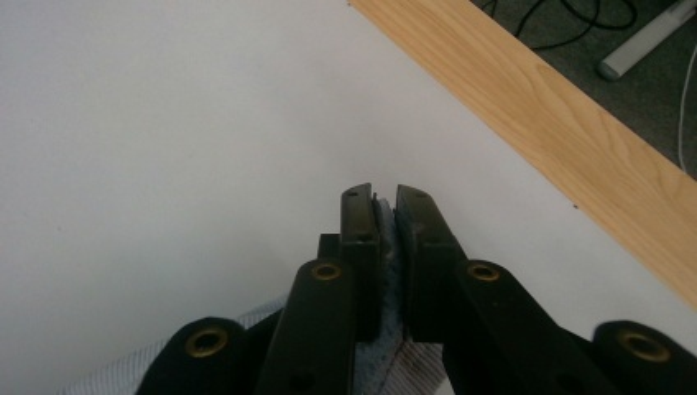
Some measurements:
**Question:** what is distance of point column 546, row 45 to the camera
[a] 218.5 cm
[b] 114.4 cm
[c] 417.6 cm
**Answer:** [b] 114.4 cm

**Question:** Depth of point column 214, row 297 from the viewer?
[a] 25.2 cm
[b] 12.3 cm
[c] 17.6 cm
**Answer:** [c] 17.6 cm

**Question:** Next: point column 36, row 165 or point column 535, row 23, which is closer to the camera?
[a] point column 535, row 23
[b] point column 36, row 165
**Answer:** [b] point column 36, row 165

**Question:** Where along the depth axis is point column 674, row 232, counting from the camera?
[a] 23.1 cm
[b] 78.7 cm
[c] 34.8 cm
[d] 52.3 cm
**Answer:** [a] 23.1 cm

